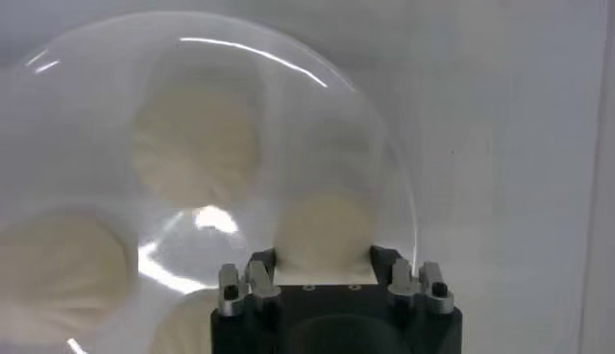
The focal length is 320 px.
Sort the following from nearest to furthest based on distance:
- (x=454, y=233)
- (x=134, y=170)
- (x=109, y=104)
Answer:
(x=109, y=104) → (x=134, y=170) → (x=454, y=233)

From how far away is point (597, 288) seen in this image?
0.29 m

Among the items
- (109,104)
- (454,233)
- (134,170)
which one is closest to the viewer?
(109,104)

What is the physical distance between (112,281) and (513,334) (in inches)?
13.60

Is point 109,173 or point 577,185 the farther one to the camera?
point 577,185

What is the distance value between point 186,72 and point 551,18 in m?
0.30

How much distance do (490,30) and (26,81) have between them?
0.34m

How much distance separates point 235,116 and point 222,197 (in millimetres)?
60

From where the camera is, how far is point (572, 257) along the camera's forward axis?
0.961 ft

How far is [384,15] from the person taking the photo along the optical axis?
9.57 inches

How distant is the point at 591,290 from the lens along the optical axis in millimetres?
294

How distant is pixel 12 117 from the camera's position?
19.4 cm

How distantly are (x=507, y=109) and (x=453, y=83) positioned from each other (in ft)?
0.18

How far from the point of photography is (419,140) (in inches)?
10.09

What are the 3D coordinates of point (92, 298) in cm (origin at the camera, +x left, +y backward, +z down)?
(16.7, -24.0, 8.9)

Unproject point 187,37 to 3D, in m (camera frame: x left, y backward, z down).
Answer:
(0.080, -0.206, -0.095)

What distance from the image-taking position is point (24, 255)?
0.23 m

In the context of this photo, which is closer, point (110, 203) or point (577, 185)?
point (110, 203)

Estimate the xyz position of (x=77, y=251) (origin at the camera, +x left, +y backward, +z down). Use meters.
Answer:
(0.178, -0.239, 0.052)

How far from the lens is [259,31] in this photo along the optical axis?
21.1 centimetres

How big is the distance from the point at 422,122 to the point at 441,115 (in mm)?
18

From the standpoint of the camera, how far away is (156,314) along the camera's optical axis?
230 mm

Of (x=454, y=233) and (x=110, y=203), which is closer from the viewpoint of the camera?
(x=110, y=203)
